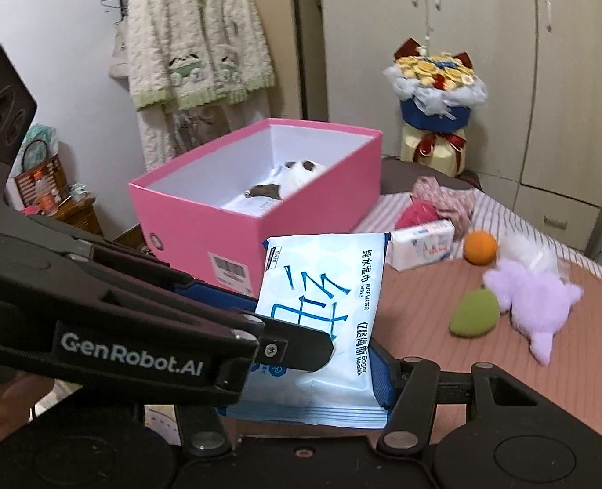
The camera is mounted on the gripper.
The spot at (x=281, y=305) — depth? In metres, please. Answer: Maybe 0.153 m.
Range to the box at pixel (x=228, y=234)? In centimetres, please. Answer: I'd estimate 27.7 cm.
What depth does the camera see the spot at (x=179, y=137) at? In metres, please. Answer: 1.533 m, roughly.
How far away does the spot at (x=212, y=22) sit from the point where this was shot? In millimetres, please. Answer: Maybe 946 mm.
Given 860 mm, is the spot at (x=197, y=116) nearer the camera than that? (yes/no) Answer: no
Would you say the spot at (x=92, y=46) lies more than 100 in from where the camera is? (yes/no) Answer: no
